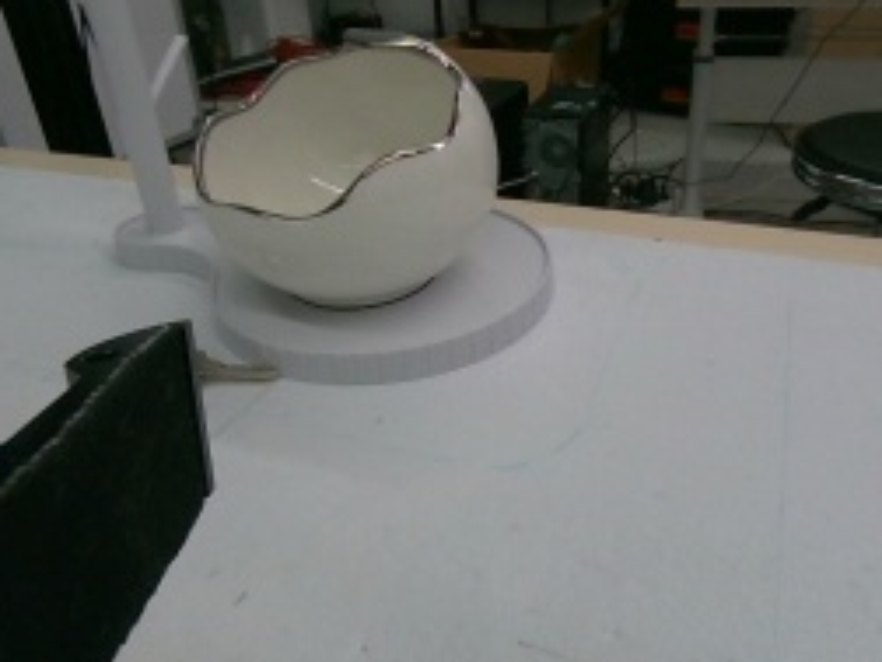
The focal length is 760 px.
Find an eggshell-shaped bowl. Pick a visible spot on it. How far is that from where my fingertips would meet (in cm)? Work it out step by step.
Where the fingertips would meet: at (535, 365), depth ~ 11.2 cm
Eggshell-shaped bowl: at (355, 131), depth ~ 38.5 cm
Forward = object depth - fingertip depth = 38.5 - 11.2 = 27.3 cm
Right of the fingertips ~ -6.9 cm
Down from the fingertips ~ -10.3 cm
Distance = sqrt(forward**2 + right**2 + down**2) = sqrt(27.3**2 + (-6.9)**2 + (-10.3)**2) = 30.0 cm
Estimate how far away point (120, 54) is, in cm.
38.4
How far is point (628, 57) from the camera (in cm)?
250.6
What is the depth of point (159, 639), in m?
0.22
